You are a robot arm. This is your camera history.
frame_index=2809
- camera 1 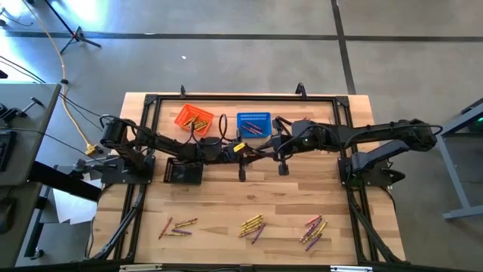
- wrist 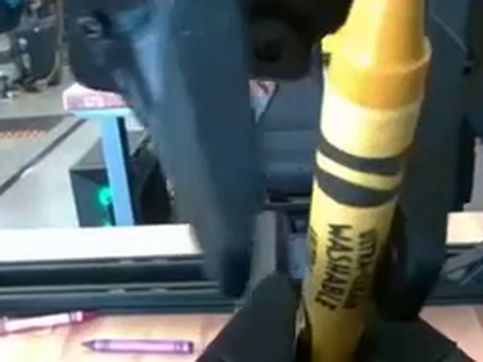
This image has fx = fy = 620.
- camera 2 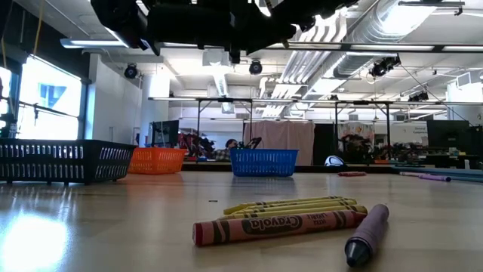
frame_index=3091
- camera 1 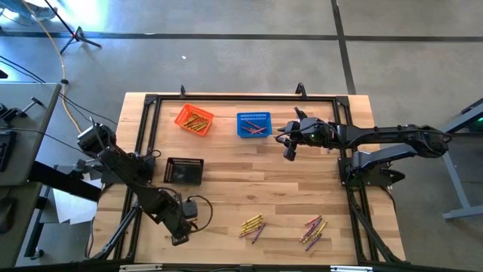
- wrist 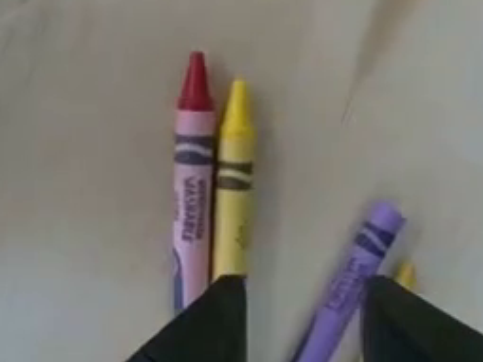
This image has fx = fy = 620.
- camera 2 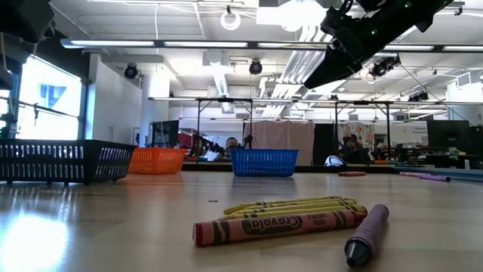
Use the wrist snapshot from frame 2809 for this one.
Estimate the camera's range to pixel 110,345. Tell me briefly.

The camera sees pixel 110,345 at a depth of 49.2 centimeters.

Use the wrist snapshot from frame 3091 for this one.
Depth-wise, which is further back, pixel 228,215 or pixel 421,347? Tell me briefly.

Of pixel 228,215 and pixel 421,347, the more remote from the camera is pixel 228,215.

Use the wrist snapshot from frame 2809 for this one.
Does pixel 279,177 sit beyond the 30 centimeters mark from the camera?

Yes.

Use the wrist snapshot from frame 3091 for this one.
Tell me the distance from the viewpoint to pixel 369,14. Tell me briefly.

The range from the camera to pixel 369,14 is 14.3 centimeters.

